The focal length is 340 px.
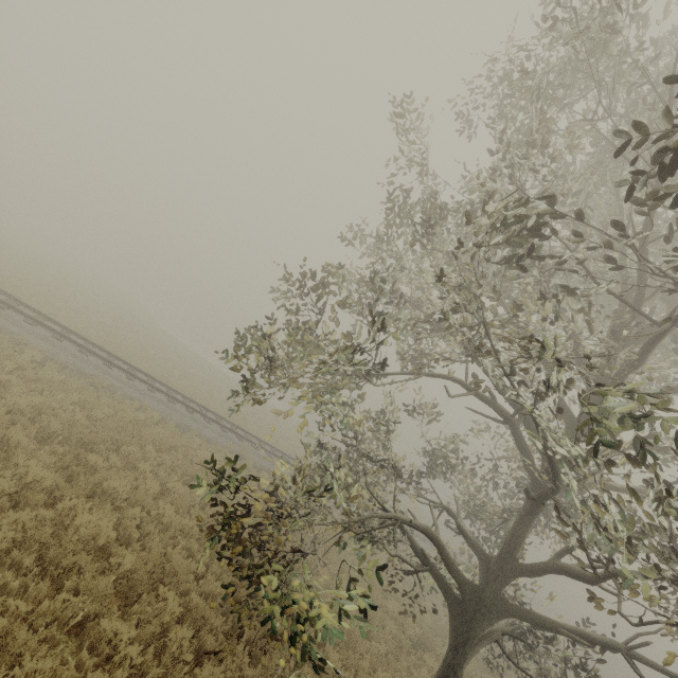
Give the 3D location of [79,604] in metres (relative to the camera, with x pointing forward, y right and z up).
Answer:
(5.20, -3.98, -4.07)

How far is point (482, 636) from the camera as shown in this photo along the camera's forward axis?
7.46m

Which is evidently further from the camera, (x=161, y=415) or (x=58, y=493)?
(x=161, y=415)

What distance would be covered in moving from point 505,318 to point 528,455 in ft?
11.6

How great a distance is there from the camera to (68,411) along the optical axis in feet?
34.6

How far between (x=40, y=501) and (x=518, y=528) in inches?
391

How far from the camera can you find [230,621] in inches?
286

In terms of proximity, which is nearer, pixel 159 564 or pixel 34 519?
pixel 34 519

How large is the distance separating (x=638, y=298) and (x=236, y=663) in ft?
35.3

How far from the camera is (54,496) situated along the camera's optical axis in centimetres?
736

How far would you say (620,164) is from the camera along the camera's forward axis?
26.3ft

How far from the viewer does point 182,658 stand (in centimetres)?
563

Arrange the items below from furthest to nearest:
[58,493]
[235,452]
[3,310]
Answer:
1. [235,452]
2. [3,310]
3. [58,493]

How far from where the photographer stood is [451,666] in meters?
6.77

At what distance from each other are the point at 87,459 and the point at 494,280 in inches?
486

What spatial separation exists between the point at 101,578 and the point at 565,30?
12277 millimetres

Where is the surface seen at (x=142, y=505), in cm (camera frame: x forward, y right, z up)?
(882, -511, -434)

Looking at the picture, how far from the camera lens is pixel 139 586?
6.39m

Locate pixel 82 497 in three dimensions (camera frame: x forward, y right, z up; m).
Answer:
(7.23, -5.48, -3.38)

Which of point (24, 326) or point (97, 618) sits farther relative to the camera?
point (24, 326)

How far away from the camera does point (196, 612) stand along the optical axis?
21.2ft

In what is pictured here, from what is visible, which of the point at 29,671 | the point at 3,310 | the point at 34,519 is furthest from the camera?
the point at 3,310
